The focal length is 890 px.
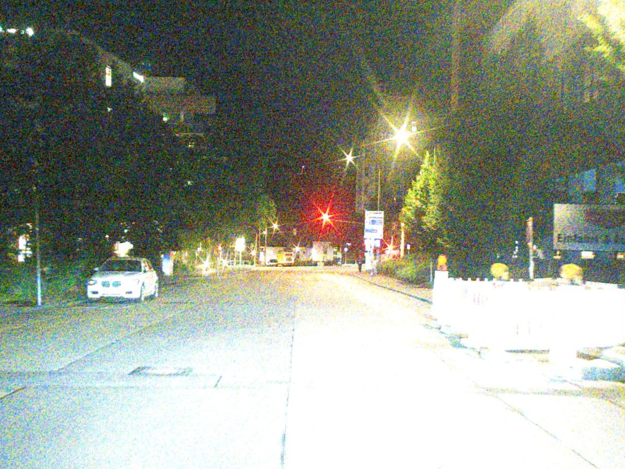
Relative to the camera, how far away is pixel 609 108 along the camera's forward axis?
18.3 m

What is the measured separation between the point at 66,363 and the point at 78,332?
496cm

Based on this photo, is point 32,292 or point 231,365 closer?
point 231,365

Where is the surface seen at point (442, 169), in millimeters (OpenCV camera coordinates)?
(6725, -3201, 45862)

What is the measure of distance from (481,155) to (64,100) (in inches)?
660

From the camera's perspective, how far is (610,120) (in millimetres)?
17400

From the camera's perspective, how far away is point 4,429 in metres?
8.01

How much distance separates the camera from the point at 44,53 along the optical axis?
34461mm

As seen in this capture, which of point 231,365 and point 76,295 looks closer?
point 231,365

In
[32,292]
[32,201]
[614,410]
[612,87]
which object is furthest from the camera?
[32,201]

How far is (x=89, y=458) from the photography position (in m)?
6.81

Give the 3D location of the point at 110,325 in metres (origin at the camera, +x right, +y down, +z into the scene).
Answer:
(-4.36, 1.89, 19.21)

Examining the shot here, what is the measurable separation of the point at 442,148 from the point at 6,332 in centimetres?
3185

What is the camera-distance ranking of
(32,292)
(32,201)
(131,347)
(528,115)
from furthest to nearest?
1. (528,115)
2. (32,201)
3. (32,292)
4. (131,347)

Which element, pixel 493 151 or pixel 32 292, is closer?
pixel 32 292

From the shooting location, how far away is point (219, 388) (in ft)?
34.6

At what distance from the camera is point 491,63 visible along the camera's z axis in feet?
134

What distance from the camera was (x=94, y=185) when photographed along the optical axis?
1380 inches

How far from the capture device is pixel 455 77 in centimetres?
6492

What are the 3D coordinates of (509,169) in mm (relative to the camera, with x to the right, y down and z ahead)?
(8038, -2513, 36113)

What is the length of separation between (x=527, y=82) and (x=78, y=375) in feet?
93.9

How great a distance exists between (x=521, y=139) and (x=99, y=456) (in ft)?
105

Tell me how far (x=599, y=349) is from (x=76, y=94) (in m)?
24.7
